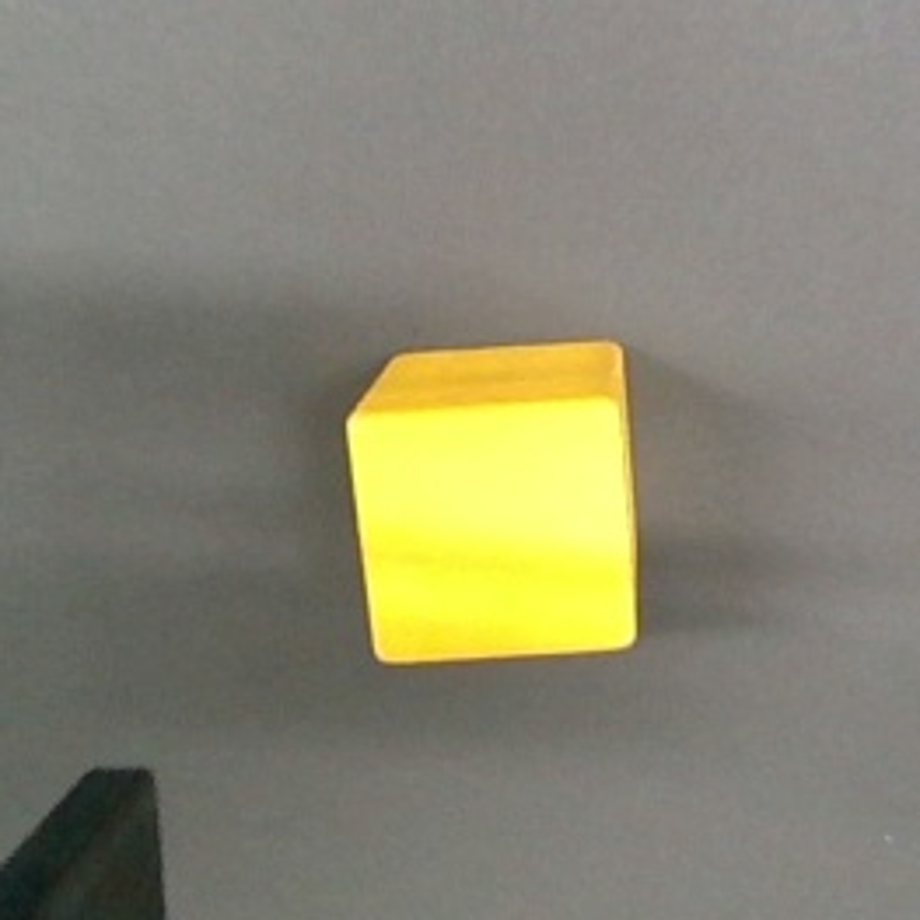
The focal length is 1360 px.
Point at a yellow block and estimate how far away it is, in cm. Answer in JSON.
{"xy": [487, 453], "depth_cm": 25.0}
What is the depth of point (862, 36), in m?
0.282
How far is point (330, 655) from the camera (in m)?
0.311
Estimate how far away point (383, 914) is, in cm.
32.5
